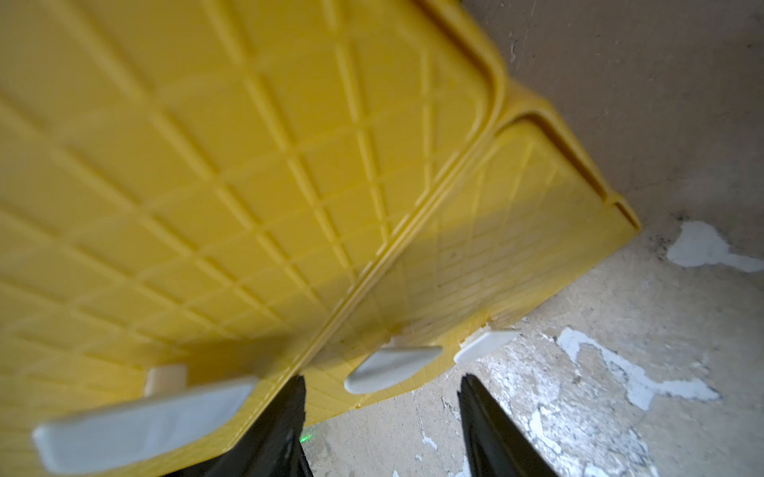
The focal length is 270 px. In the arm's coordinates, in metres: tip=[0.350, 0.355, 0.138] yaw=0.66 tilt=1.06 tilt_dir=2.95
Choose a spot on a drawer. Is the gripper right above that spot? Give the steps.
Drawer: pixel (248, 165)
Going straight down, the gripper lands at: (382, 390)
Offset right in the picture: about 0.040 m (measured parallel to the ground, though from here the point appears left of the landing spot)
Offset up in the picture: about 0.044 m
Picture right, in the arm's axes = (cos(yaw), sin(yaw)) = (cos(0.66), sin(0.66)) = (0.790, 0.613)
Picture up, in the arm's axes = (-sin(yaw), cos(yaw)) = (-0.613, 0.790)
Move = offset right * picture right + offset up * picture up = 0.040 * (0.790, 0.613) + 0.044 * (-0.613, 0.790) = (0.005, 0.059) m
Goal = tip + move = (0.350, 0.355) + (0.005, 0.059) = (0.355, 0.414) m
Distance to move = sqrt(0.005^2 + 0.059^2) = 0.059 m
Lined up (within 0.02 m)? 0.059 >= 0.02, so no
